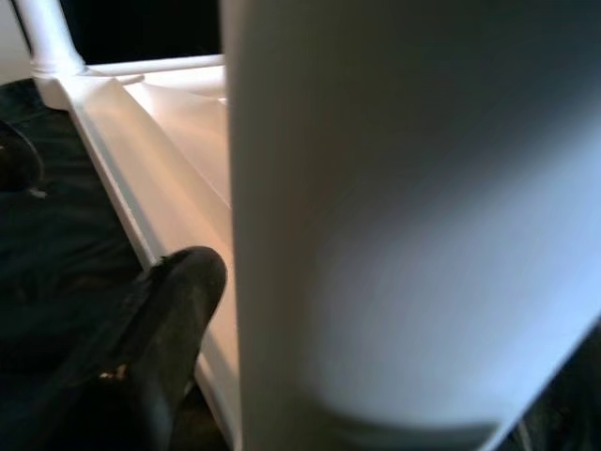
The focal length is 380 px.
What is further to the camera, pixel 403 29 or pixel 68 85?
pixel 68 85

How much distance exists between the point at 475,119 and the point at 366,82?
0.01 m

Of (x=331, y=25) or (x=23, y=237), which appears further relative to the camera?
(x=23, y=237)

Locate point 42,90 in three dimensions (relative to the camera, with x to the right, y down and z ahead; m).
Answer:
(-0.261, -0.133, 0.380)

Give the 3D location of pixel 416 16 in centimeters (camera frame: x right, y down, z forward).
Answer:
(1.8, -3.1, 5.6)

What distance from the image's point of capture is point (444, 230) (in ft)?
0.17

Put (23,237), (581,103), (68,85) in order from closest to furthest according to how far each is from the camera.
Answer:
1. (581,103)
2. (23,237)
3. (68,85)

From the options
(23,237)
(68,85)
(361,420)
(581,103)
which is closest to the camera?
(581,103)

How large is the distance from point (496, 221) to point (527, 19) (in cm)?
3.0

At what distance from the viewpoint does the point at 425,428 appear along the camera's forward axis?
0.205 feet

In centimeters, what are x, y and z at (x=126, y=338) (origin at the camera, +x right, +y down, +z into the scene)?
(-2.6, 1.8, 5.7)

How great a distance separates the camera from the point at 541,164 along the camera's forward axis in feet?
0.15

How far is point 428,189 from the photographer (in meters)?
0.05

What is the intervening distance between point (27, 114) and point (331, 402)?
44.5 centimetres

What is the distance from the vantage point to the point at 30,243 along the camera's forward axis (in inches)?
8.09

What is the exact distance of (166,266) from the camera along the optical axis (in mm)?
74

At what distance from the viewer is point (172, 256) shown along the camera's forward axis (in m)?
0.08

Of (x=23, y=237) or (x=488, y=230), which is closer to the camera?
(x=488, y=230)

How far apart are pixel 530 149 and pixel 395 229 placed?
0.02m

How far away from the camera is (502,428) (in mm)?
67

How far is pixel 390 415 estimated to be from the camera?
2.40 inches
